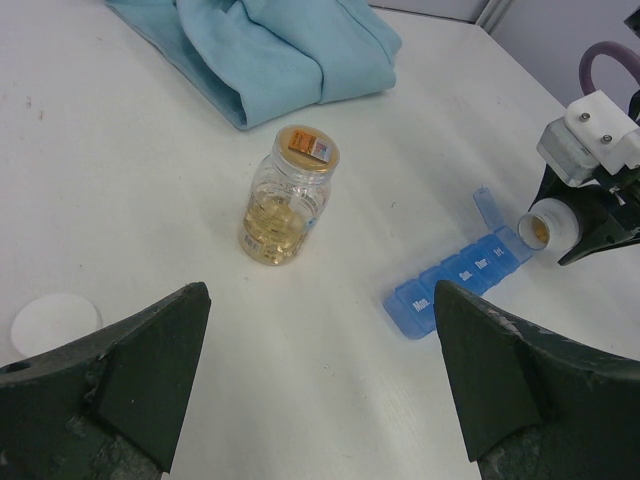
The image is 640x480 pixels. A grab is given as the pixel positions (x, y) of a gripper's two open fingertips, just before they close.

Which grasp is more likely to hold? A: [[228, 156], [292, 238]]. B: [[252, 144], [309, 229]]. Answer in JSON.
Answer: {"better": "B", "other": "slips"}

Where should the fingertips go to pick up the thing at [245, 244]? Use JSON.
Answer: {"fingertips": [[241, 163], [341, 205]]}

